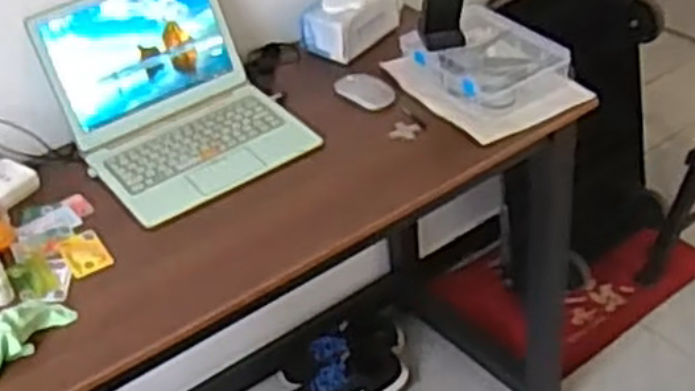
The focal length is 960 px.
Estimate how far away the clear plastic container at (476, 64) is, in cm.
148.3
